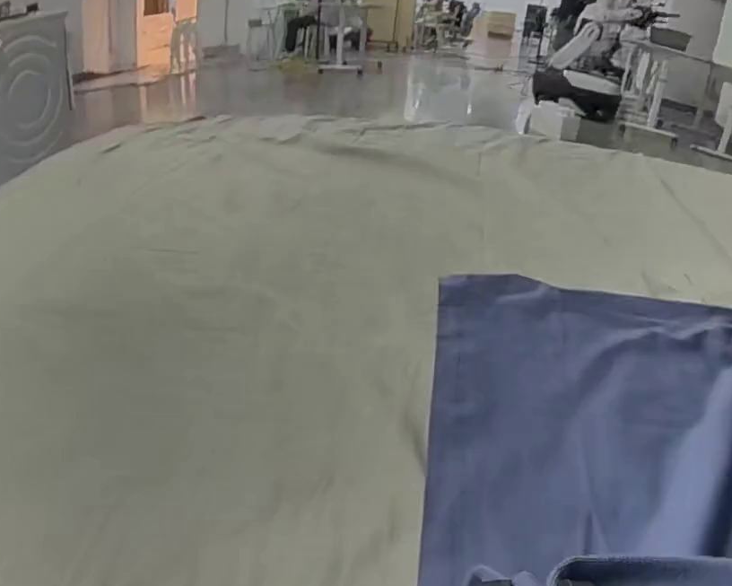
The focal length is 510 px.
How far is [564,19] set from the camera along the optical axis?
3811 mm

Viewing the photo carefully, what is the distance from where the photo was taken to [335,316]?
0.402 m

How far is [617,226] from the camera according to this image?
0.561m

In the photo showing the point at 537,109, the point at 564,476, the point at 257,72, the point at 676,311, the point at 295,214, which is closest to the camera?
the point at 564,476

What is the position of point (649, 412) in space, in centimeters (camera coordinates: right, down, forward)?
(17.7, 7.4, 28.1)

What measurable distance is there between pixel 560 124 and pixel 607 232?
2.756m

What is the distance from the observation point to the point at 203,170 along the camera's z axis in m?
0.752

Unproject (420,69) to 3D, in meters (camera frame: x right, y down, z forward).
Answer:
(0.466, -2.482, 5.411)

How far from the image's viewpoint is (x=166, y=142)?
0.938 m

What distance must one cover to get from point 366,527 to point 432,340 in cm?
16.0

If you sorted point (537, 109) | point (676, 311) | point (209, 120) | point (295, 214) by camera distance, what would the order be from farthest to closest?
point (537, 109)
point (209, 120)
point (295, 214)
point (676, 311)

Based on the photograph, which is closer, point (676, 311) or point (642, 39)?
point (676, 311)

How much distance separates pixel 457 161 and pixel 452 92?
3.942m

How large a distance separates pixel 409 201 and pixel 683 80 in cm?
546.6

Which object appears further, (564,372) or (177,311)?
(177,311)

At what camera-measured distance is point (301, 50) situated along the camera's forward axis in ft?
19.924

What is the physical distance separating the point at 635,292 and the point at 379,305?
23.4cm

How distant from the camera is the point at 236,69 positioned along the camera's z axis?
5.643m

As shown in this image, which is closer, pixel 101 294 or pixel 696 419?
pixel 696 419

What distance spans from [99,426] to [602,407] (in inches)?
12.98

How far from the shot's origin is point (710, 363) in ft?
1.030

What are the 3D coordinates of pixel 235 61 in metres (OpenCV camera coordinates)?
(-1.825, -2.936, 6.232)

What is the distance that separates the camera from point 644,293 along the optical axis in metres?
0.424
